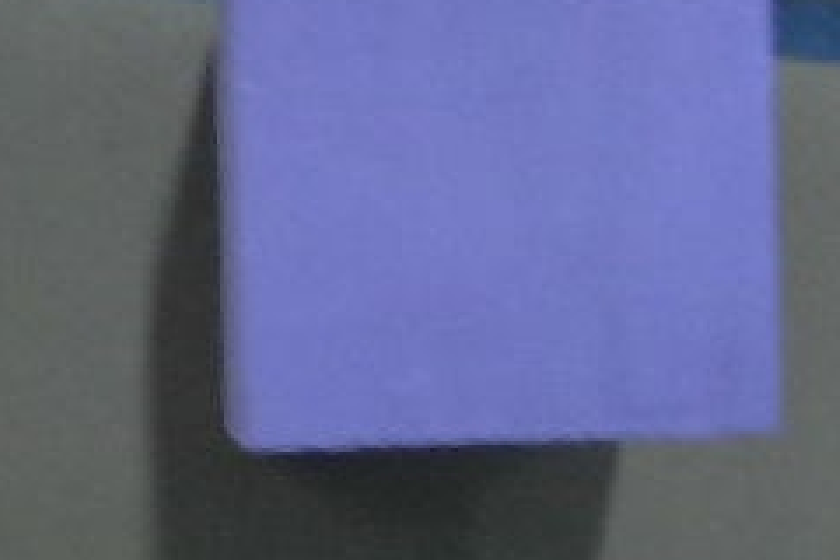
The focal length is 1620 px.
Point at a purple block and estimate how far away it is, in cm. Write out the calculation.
Location: (498, 120)
Endpoints: (223, 184), (773, 170)
Size in pixels = √((773 − 223)² + (184 − 170)²) = 550 px
Actual size ≈ 6.1 cm
Depth = focal length × actual size / size in pixels = 1620 × 6.1 / 550 = 18.0 cm
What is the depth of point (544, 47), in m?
0.178
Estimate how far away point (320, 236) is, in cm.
17.7
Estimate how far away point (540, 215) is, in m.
0.178
